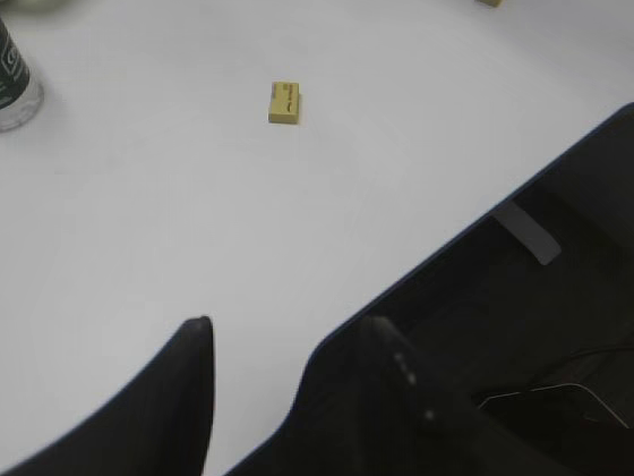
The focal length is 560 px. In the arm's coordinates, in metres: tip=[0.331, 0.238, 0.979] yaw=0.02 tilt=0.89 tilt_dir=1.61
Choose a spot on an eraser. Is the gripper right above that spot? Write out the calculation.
Eraser: pixel (285, 93)
Going straight down, the gripper lands at: (282, 463)
Error right in the picture ≈ 0.002 m
Error up in the picture ≈ 0.254 m
Picture right, in the arm's axes = (cos(yaw), sin(yaw)) = (cos(0.02), sin(0.02)) = (1.000, 0.020)
Picture up, in the arm's axes = (-sin(yaw), cos(yaw)) = (-0.020, 1.000)
Move = error right · picture right + error up · picture up = 0.002 · (1.000, 0.020) + 0.254 · (-0.020, 1.000) = (-0.003, 0.254) m
Target = tip + move = (0.331, 0.238) + (-0.003, 0.254) = (0.328, 0.492) m
Distance to move = √((-0.003)² + 0.254²) = 0.254 m
Lined up (within 0.02 m)? 0.254 ≥ 0.02, so no
